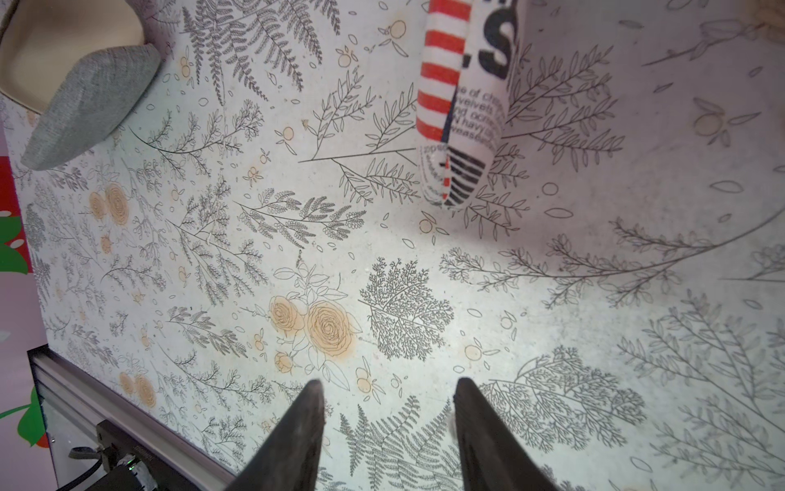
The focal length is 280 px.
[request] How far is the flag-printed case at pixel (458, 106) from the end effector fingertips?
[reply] 9.6 centimetres
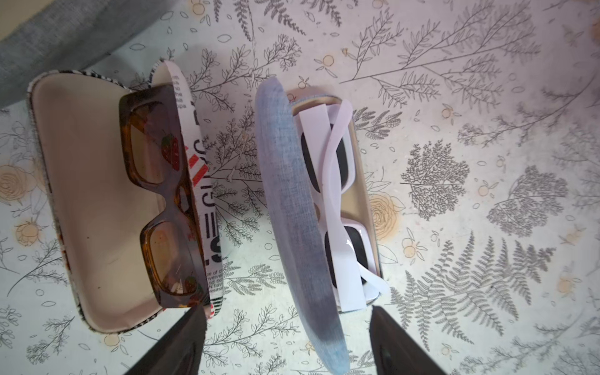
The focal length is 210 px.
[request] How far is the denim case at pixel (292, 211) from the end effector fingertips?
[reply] 4.3 centimetres
